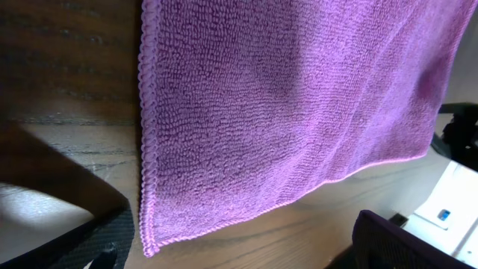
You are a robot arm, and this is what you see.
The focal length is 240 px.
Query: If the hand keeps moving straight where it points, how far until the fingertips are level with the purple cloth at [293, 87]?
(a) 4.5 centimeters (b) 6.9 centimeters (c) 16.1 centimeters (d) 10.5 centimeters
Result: (a) 4.5 centimeters
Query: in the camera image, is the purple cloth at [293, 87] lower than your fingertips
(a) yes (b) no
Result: (b) no
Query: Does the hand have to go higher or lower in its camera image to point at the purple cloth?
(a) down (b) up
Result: (b) up
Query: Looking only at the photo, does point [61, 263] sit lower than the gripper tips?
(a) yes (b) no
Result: (a) yes
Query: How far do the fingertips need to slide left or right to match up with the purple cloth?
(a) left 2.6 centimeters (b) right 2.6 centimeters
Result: (b) right 2.6 centimeters
